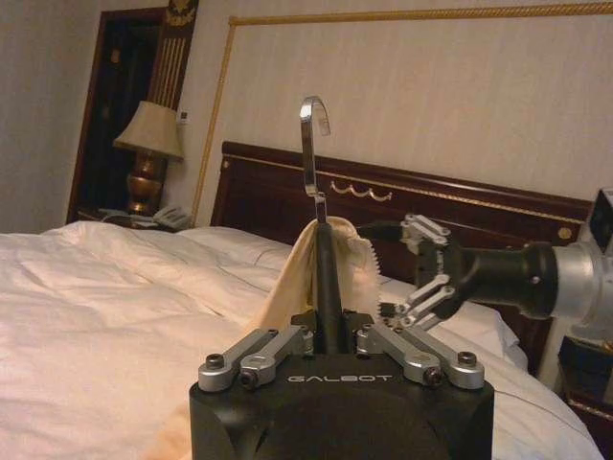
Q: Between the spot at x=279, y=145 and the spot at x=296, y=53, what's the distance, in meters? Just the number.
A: 0.555
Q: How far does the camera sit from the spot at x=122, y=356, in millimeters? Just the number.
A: 676
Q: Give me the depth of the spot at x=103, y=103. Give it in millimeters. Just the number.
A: 3334
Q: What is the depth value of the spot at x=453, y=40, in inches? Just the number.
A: 71.3
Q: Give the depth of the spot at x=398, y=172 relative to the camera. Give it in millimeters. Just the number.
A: 1857
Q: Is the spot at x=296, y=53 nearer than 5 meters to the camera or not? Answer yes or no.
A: yes
